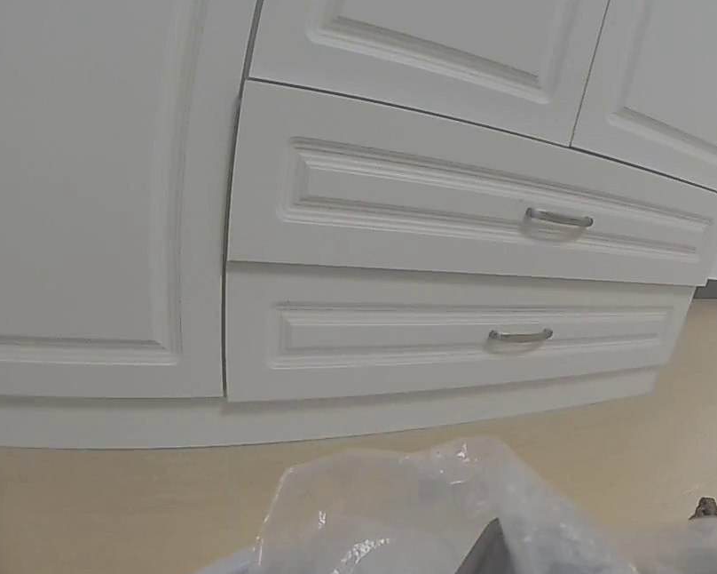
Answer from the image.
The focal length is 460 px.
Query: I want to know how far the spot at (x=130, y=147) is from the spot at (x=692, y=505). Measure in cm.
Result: 84.2 cm
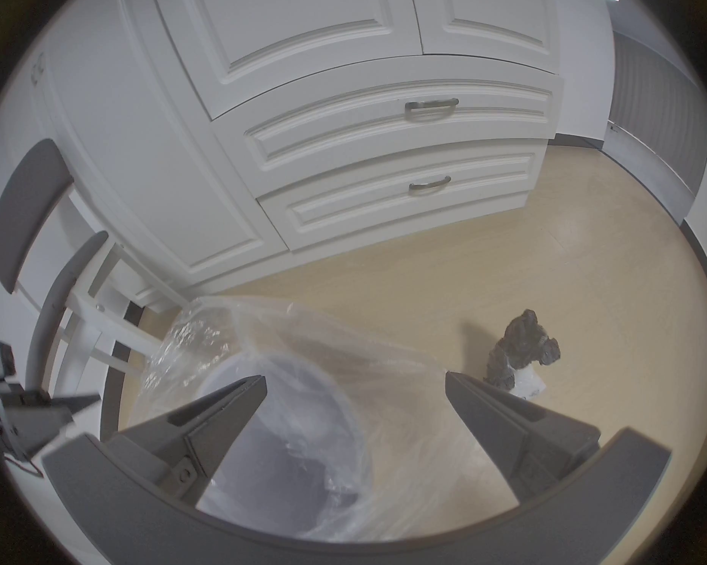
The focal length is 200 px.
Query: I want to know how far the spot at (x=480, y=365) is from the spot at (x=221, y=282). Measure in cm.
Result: 77.8 cm
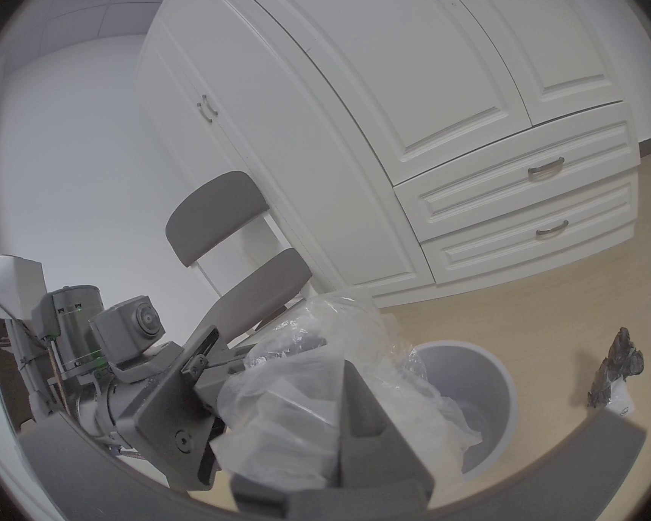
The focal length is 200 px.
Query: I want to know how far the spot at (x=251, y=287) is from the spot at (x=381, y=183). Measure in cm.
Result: 45.3 cm
